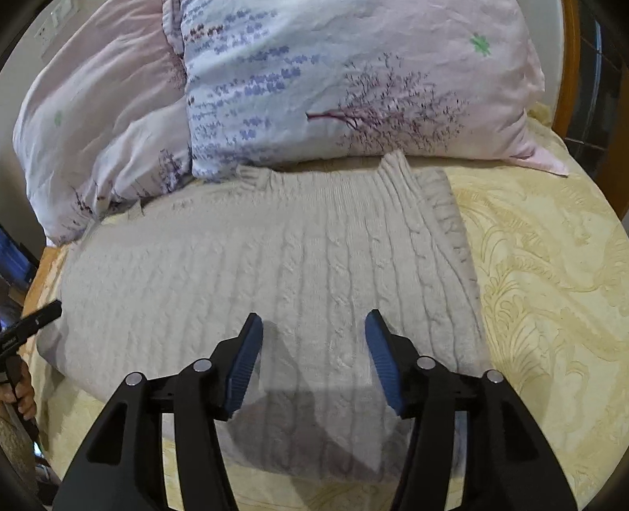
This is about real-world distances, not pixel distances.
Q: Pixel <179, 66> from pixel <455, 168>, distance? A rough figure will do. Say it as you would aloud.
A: Thirty-three centimetres.
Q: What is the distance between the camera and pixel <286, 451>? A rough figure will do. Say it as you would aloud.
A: Nine centimetres.
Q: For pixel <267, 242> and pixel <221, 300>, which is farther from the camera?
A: Pixel <267, 242>.
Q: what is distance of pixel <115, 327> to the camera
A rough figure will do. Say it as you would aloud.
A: Fourteen centimetres.
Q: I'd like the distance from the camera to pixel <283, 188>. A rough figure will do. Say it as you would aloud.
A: Twenty-one centimetres.
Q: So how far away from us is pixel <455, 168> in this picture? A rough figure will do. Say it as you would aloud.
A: Twenty centimetres.
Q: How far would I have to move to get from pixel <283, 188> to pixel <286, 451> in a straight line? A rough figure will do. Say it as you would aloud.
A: Twenty centimetres.
